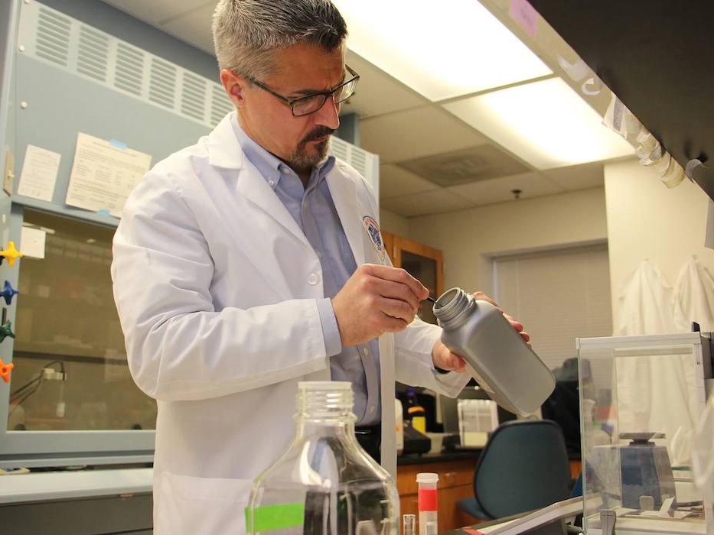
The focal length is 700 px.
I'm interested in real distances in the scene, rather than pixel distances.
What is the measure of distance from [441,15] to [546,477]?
187 centimetres

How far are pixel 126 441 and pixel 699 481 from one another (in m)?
1.96

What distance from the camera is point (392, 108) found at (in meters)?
3.38

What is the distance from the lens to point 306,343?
0.90 m

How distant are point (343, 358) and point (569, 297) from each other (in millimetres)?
3865

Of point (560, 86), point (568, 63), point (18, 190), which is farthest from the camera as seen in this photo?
point (560, 86)

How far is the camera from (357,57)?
283 centimetres

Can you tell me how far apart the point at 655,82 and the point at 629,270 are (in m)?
3.34

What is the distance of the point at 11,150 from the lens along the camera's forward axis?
1876mm

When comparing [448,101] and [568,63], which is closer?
[568,63]

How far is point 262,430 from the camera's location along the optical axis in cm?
101

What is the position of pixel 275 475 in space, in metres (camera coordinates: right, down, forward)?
(-0.06, 0.16, 0.53)

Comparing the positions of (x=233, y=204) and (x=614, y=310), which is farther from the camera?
(x=614, y=310)

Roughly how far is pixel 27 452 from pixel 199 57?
1746 millimetres

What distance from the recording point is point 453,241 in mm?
5099

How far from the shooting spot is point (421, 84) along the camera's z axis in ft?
10.1

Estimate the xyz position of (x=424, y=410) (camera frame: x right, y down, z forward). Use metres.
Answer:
(0.39, 0.82, 4.03)

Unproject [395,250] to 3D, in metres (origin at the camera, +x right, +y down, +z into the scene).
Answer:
(0.24, -0.11, 4.44)

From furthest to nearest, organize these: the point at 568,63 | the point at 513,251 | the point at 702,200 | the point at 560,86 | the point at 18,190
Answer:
the point at 513,251 → the point at 702,200 → the point at 560,86 → the point at 18,190 → the point at 568,63

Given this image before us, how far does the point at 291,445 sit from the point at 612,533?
609mm

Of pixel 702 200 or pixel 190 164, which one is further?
pixel 702 200

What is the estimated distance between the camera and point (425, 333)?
1.27 metres

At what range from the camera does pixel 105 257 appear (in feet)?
7.39
